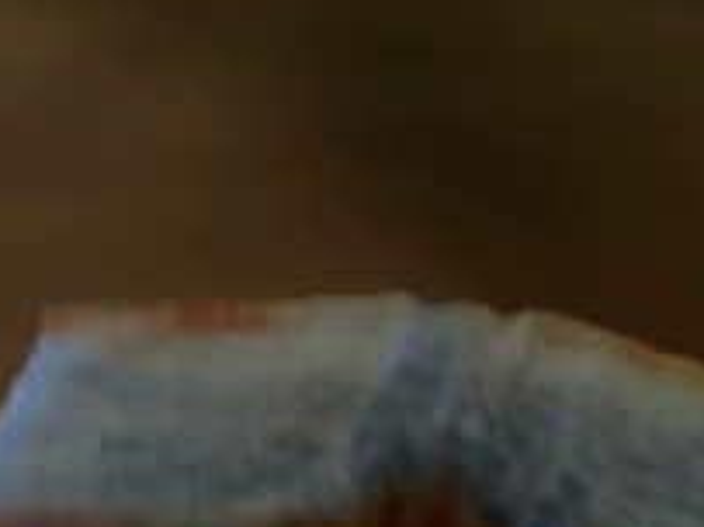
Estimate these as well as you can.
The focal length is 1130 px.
A string stretched from the spot at pixel 591,254 to the spot at pixel 612,265 would measure 0.3 in.
The camera sees the spot at pixel 612,265 at a depth of 13.7 in.
The spot at pixel 698,265 sits 13.8 in from the camera.
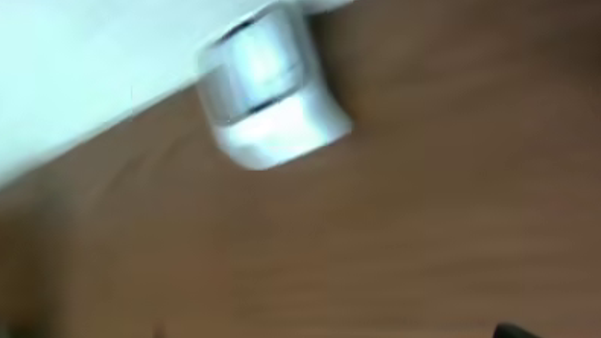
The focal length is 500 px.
A string stretched from the spot at pixel 124,312 to the spot at pixel 341,32 would measure 15.4 in.
The camera sees the spot at pixel 490,47 at a depth of 16.5 in.
The spot at pixel 522,105 sits 15.4 in from the camera.
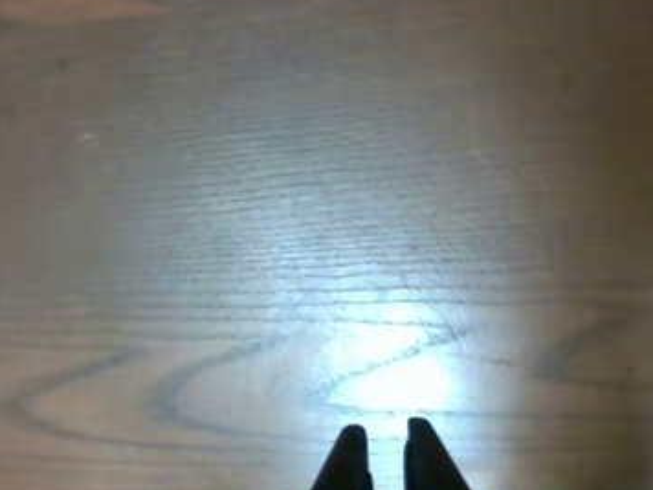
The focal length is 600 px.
A string stretched from the spot at pixel 235,156 to the spot at pixel 127,395 would measure 6.7 in.
The camera sees the spot at pixel 235,156 at a depth of 11.8 in.
The spot at pixel 384,294 sits 12.8 in from the camera.
